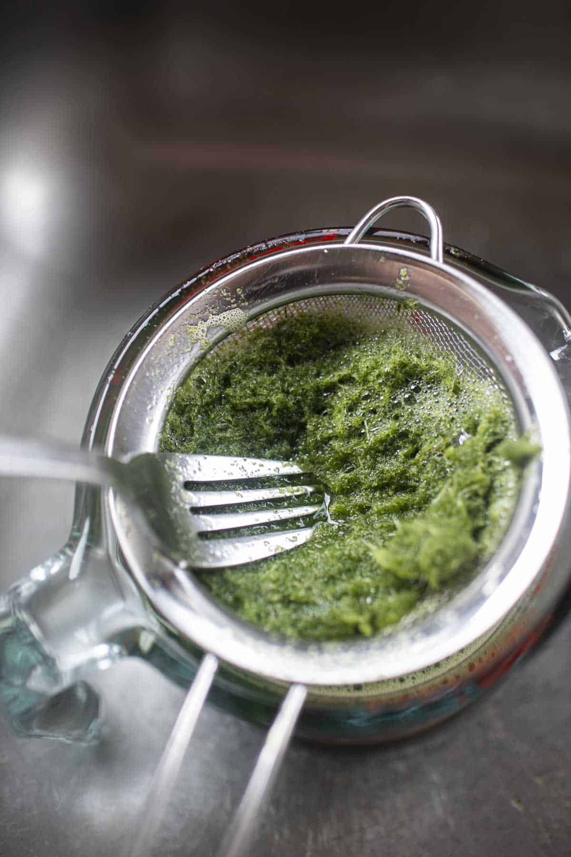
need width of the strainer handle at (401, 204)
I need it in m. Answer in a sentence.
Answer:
That'd be about 0.019 m.
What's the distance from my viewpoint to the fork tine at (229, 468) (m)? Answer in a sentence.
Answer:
It's roughly 0.194 m from the lens.
